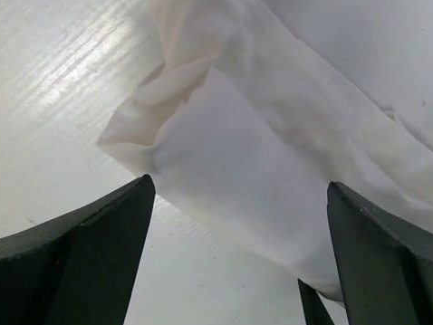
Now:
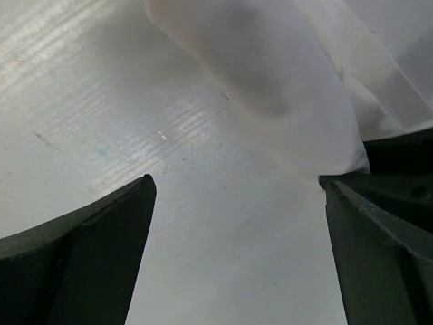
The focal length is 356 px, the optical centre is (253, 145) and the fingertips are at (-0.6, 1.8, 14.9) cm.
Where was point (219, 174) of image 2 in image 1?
[207, 246]
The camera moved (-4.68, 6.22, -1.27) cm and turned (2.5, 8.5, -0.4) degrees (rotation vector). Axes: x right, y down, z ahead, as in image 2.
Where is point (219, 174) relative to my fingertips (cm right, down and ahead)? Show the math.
Same point in image 1: (207, 246)
Lens distortion: small
With the camera's turn undone = (207, 246) rotated by (-2.5, -8.5, 0.4) degrees = (150, 266)
Disparity in y = 266 − 174 = 92 px
Pixels from centre = 266 − 145 = 121 px
Depth = (focal length × move down − pixels from centre × move ahead) / disparity = (356 × 6.22 − 121 × (-1.27)) / 92 = (2214.32 − (-153.67)) / 92 = 2367.99 / 92 = 25.7 cm
Right of the camera = (x − centre x) × depth / focal length = (219 − 253) × 25.7 / 356 = -2.5 cm
Down from the camera = (y − centre y) × depth / focal length = (174 − 145) × 25.7 / 356 = 2.1 cm
Offset = (right, down, depth) − fingertips = (-2.5, 2.1, 25.7) − (-0.6, 1.8, 14.9) = (-1.9, 0.3, 10.8) cm
Would the fingertips close on that exact spot? no
